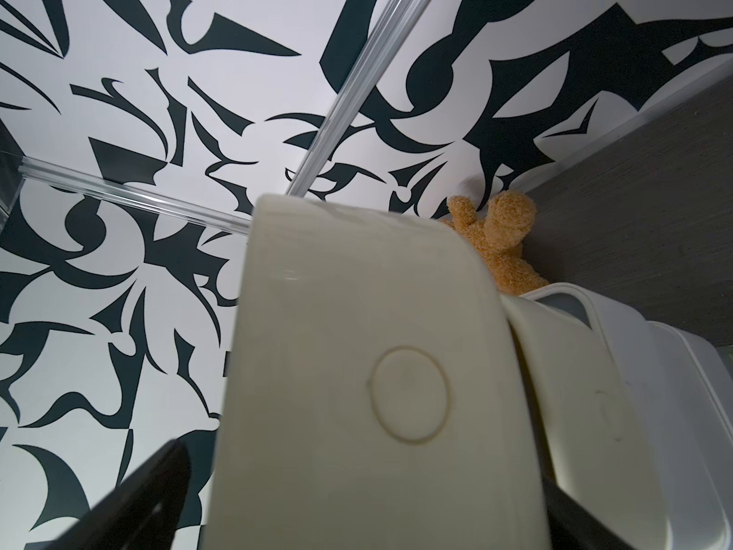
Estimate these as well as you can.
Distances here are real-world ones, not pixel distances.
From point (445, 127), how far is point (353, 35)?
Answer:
219 mm.
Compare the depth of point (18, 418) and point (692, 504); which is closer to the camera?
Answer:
Point (692, 504).
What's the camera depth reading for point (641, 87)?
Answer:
491 mm.
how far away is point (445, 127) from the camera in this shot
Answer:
555 mm.
